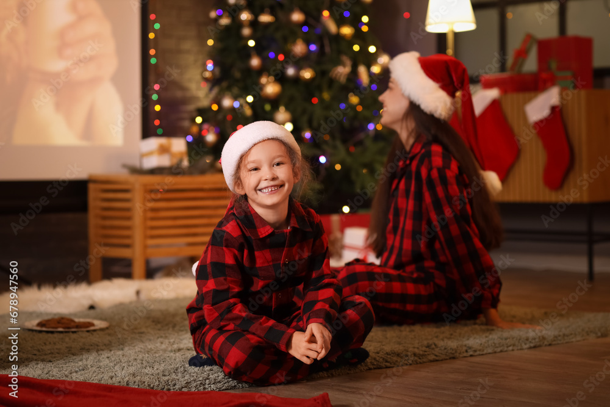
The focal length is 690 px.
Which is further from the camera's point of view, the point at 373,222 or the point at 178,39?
the point at 178,39

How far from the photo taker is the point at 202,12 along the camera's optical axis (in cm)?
501

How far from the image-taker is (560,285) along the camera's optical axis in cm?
358

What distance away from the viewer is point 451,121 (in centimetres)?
274

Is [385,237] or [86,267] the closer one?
[385,237]

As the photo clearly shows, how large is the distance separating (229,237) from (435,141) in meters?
1.04

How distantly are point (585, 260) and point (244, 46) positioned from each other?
266 cm

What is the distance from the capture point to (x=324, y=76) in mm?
4586

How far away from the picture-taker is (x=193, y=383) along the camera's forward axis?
1653 mm

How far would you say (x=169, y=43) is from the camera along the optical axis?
15.8 feet

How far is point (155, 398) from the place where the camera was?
1.50 metres

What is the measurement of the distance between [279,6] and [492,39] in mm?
1678

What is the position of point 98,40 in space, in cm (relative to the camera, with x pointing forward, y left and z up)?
(396, 118, 93)

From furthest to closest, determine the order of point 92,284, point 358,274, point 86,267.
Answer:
1. point 86,267
2. point 92,284
3. point 358,274

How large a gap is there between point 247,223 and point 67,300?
1382 mm

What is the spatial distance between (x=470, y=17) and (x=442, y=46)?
72.0 inches

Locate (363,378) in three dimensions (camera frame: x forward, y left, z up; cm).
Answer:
(179, -15, -45)

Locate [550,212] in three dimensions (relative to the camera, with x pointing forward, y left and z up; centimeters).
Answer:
(501, -177, -6)

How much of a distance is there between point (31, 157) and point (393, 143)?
2.15 m

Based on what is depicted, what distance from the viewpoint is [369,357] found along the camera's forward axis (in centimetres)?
194

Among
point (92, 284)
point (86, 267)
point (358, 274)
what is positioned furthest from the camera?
point (86, 267)

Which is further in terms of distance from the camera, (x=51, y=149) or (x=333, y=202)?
(x=333, y=202)

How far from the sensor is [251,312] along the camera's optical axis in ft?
5.71
